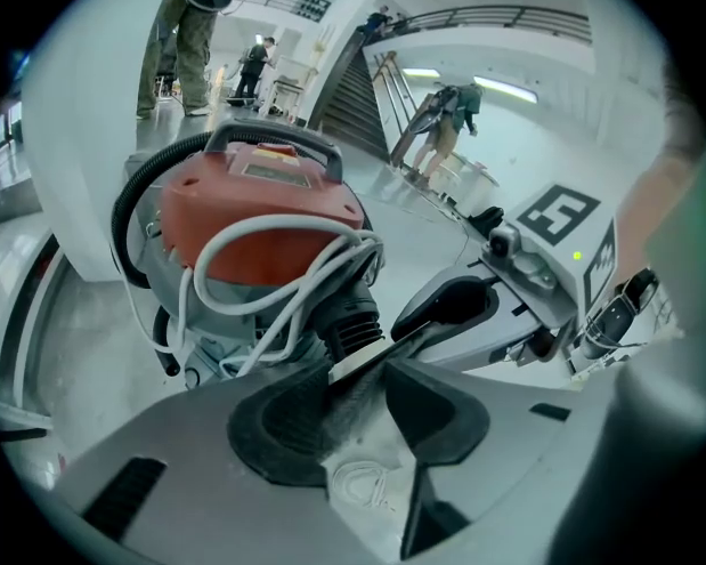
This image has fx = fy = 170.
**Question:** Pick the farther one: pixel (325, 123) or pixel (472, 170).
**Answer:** pixel (472, 170)

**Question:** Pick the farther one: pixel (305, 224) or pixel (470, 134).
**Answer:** pixel (470, 134)

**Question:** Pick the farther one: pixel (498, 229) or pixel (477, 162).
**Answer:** pixel (477, 162)

